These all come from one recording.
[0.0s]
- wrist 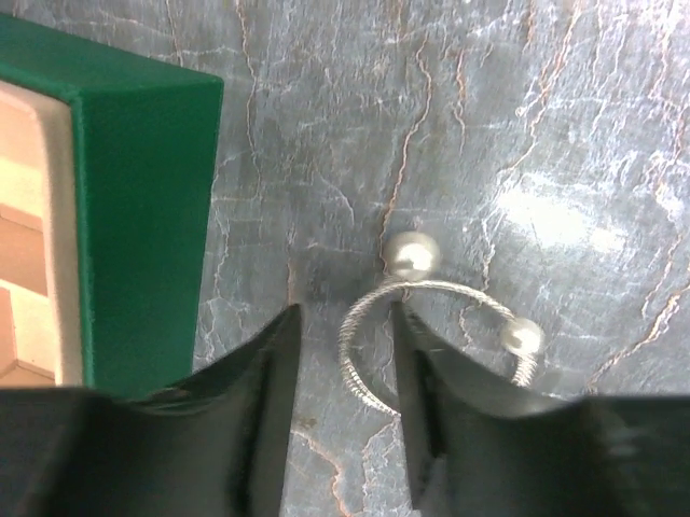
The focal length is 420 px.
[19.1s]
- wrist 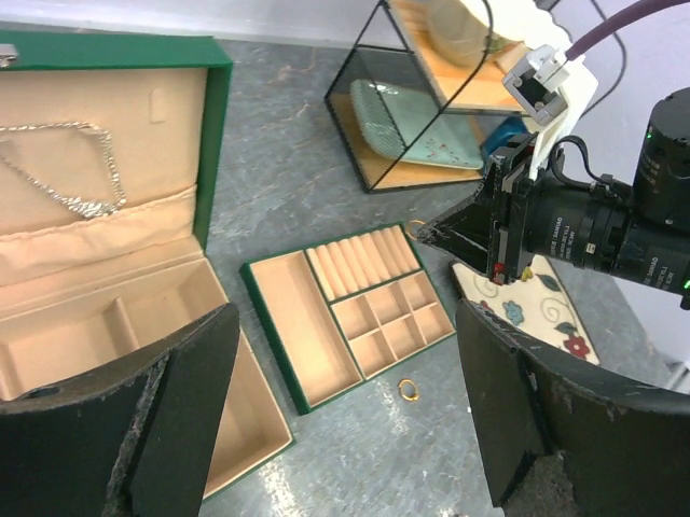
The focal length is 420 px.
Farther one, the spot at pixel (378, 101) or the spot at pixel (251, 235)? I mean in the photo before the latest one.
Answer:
the spot at pixel (251, 235)
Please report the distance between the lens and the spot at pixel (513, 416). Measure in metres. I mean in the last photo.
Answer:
approx. 0.097 meters
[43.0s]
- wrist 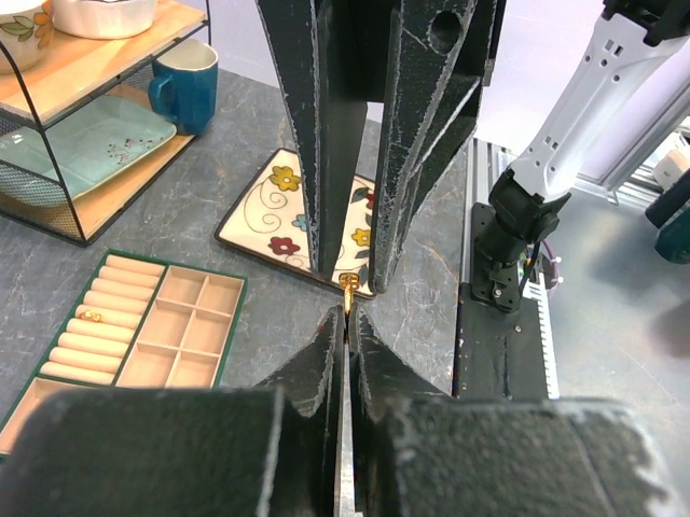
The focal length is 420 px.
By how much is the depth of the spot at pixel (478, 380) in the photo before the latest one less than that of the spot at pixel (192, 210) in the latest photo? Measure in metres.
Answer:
0.428 meters
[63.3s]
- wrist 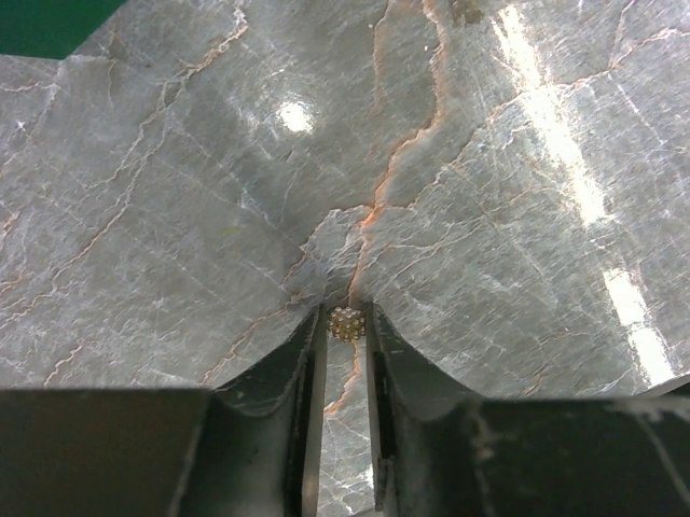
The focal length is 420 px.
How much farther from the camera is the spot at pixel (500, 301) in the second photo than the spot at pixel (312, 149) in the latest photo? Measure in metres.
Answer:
0.451 meters
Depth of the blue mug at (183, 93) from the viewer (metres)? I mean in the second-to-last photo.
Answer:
approx. 0.550 meters
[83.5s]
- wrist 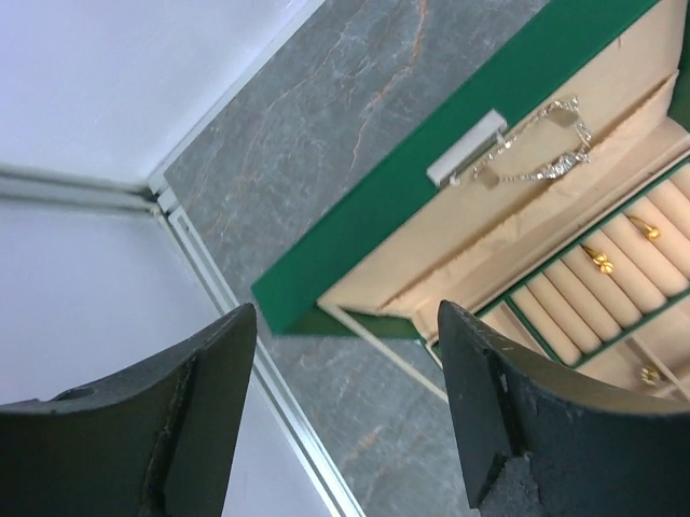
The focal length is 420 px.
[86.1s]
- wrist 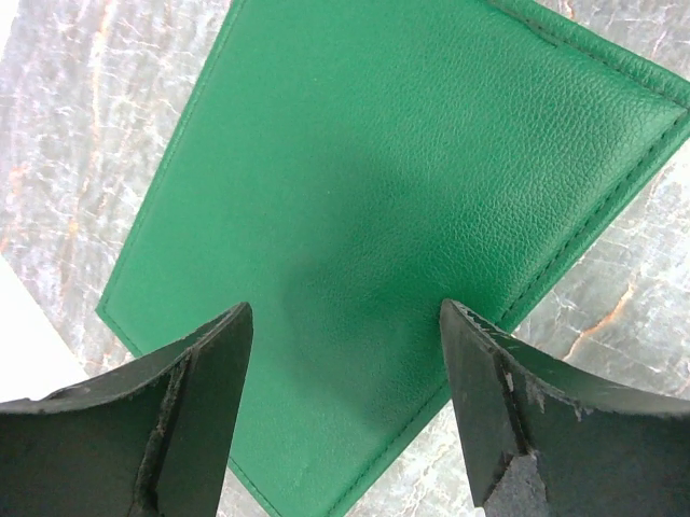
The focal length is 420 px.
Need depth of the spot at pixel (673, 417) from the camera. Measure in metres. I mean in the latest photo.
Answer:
approx. 0.044 meters
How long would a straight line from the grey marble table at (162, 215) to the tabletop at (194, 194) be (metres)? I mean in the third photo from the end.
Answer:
approx. 0.014 meters
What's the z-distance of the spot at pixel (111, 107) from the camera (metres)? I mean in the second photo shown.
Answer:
approx. 0.232 meters
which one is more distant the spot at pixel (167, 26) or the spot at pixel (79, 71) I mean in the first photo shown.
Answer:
the spot at pixel (167, 26)
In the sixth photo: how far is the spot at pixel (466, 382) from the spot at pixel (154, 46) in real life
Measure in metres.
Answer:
approx. 0.330 meters
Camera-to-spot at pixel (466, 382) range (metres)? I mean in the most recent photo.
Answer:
approx. 0.119 meters
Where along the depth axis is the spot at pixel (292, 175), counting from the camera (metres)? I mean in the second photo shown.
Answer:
approx. 0.510 meters
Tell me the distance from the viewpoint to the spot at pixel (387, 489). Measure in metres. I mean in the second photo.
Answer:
approx. 0.406 meters
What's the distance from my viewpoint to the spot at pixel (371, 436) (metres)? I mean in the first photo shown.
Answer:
approx. 0.179 meters
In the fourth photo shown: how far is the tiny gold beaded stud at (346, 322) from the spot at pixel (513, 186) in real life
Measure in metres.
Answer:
approx. 0.071 meters
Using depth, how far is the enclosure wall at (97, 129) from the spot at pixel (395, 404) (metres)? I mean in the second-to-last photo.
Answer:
approx. 0.404 meters
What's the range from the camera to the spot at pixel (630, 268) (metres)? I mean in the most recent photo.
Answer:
approx. 0.198 meters
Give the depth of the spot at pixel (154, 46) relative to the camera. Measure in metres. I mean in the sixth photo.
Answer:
approx. 0.315 meters
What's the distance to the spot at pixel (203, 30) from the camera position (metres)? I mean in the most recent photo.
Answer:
approx. 0.294 meters
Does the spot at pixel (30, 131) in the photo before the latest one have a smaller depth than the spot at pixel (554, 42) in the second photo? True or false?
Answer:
true
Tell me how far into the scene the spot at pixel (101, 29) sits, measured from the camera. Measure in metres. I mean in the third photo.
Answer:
approx. 0.440 meters
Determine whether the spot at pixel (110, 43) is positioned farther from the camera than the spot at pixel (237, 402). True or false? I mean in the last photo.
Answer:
true
